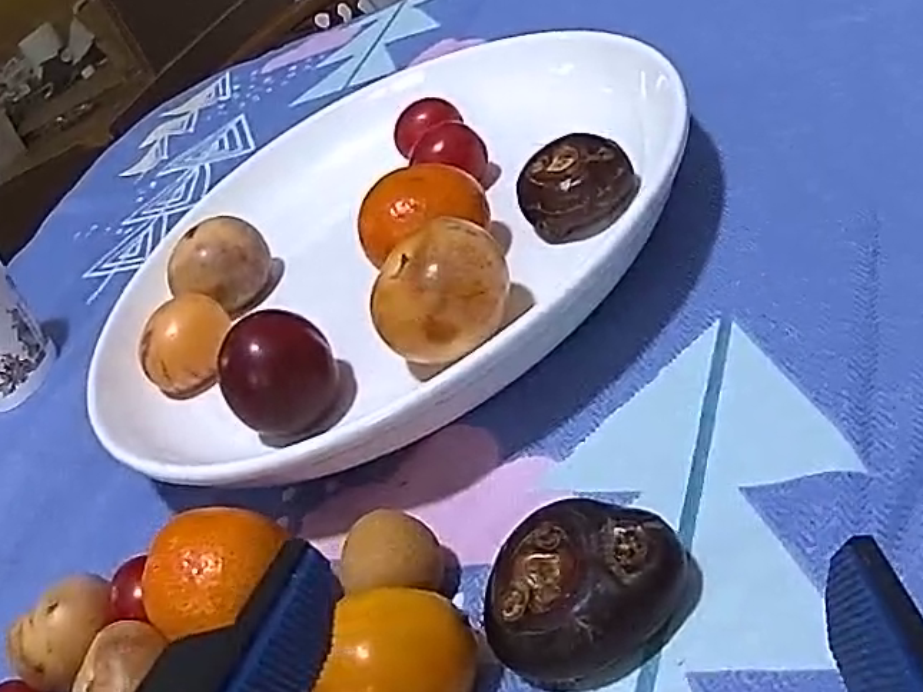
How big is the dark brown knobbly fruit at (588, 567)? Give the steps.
Actual size ≈ 4.3 cm
Edge pixels: (565, 689), (602, 501)
Size in the image = √((602 − 565)² + (689 − 501)²) = 192 px
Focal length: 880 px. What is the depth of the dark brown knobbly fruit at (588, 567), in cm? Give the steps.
Distance = focal length × actual size ÷ size in the image = 880 × 4.3 ÷ 192 = 19.7 cm
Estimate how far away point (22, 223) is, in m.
1.213
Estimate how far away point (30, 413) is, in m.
0.390
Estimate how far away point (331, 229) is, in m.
0.385
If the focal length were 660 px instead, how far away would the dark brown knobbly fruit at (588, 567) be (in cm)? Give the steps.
Distance = focal length × actual size ÷ size in the image = 660 × 4.3 ÷ 192 = 14.8 cm
